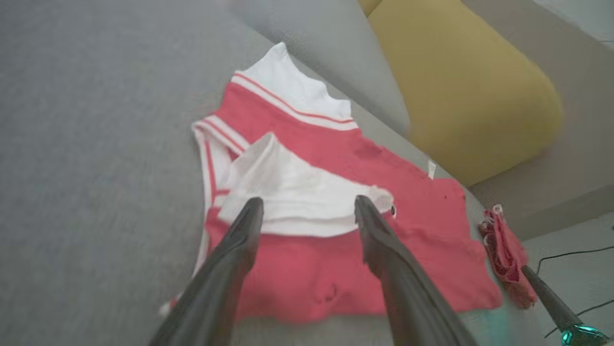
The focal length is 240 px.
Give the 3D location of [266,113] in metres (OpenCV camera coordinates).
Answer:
(-0.037, -0.049, 0.223)

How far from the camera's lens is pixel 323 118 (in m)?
0.277

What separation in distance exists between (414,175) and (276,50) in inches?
10.79

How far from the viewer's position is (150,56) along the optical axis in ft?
0.632

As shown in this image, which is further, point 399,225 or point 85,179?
point 399,225

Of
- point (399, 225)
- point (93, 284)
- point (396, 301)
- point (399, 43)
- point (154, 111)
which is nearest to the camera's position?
point (396, 301)

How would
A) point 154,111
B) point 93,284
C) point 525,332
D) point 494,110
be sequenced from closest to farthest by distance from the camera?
1. point 93,284
2. point 154,111
3. point 525,332
4. point 494,110

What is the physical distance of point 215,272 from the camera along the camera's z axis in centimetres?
6.7

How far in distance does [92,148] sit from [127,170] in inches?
0.89

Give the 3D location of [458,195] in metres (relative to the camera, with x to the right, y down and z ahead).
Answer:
(0.271, 0.054, 0.409)

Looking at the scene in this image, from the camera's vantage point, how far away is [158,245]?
129mm

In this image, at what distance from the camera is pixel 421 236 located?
27.8cm

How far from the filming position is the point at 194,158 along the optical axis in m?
0.167

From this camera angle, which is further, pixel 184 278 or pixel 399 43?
pixel 399 43

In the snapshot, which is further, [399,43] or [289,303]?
[399,43]

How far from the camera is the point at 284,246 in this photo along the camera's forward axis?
150 mm

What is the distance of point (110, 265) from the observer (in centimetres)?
11.3

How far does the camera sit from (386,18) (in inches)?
46.26

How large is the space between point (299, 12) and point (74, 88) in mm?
540

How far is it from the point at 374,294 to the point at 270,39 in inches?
19.28

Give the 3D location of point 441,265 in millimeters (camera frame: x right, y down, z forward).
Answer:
(168, 124, 284)

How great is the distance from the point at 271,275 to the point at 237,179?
61 millimetres

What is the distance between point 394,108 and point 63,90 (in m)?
0.694
